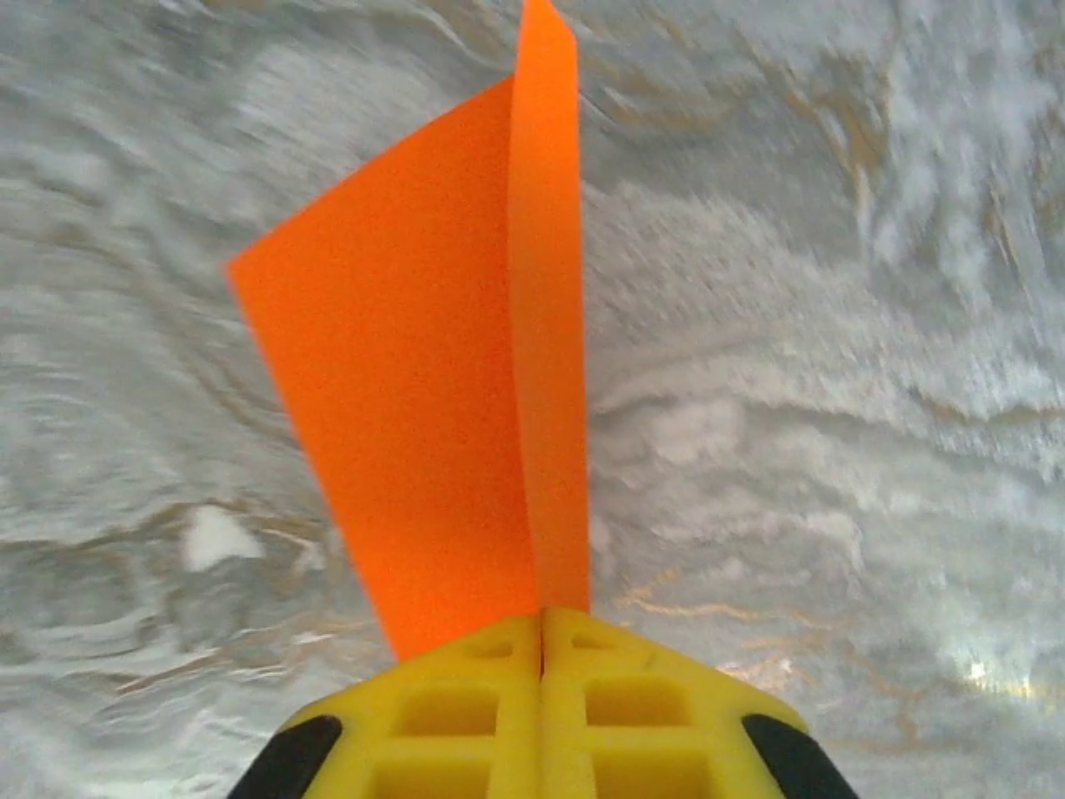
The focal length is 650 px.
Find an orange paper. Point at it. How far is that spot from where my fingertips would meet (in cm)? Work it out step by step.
Where the fingertips would meet: at (541, 646), depth ≈ 9.3 cm
Orange paper: at (416, 308), depth ≈ 16.6 cm
Ahead = object depth - fingertip depth = 16.6 - 9.3 = 7.3 cm
Right of the fingertips ≈ -3.1 cm
Down from the fingertips ≈ -5.9 cm
Straight-line distance = √(ahead² + right² + down²) = √(7.3² + (-3.1)² + (-5.9)²) = 9.9 cm
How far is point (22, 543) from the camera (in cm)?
18.2
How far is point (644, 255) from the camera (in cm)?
16.6
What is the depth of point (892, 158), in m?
0.161
